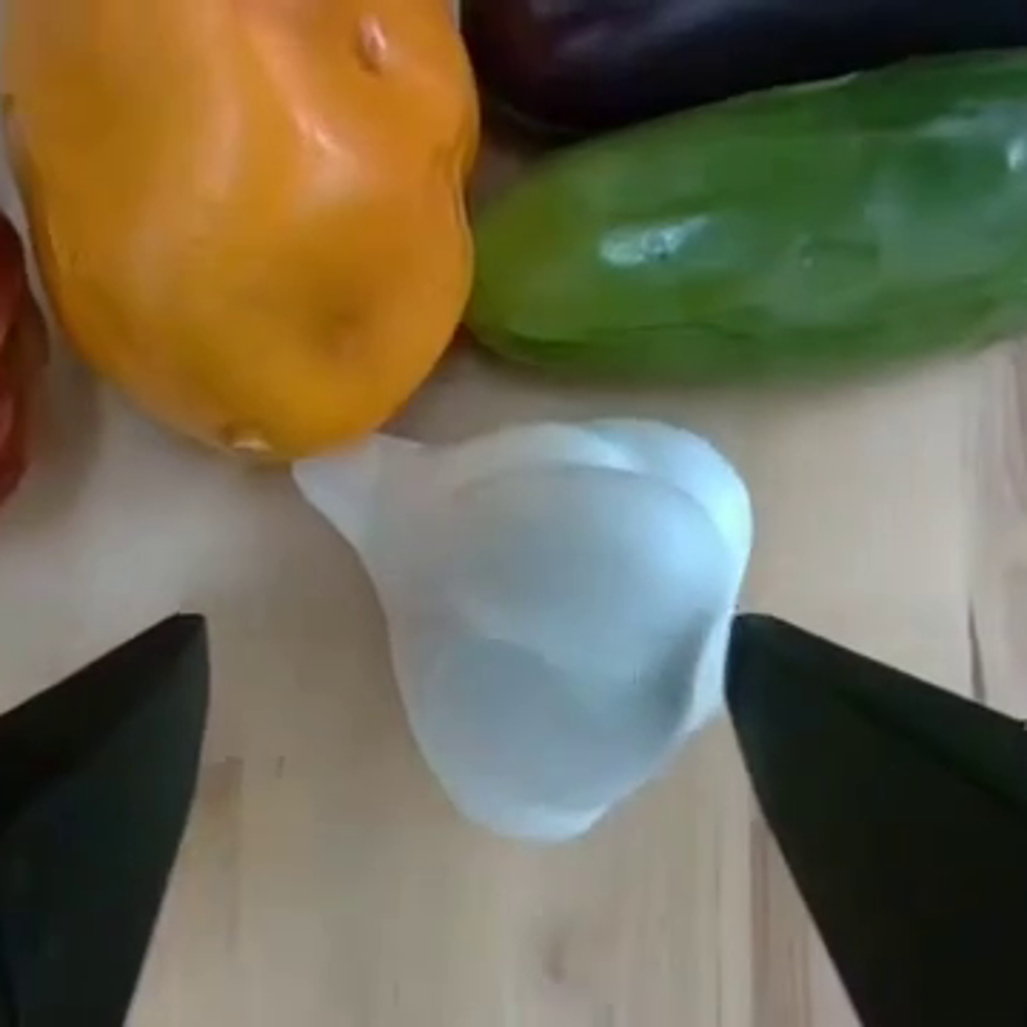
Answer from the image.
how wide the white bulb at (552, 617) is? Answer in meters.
The white bulb at (552, 617) is approximately 0.051 m in width.

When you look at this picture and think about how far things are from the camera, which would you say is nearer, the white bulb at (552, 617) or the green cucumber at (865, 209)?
Of the white bulb at (552, 617) and the green cucumber at (865, 209), nearest the camera position is the white bulb.

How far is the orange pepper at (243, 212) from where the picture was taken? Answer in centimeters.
Looking through the camera, the orange pepper at (243, 212) is about 10.4 cm away.

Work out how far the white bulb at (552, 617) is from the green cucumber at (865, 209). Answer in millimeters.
Straight-line distance, the white bulb at (552, 617) to the green cucumber at (865, 209): 83 mm.

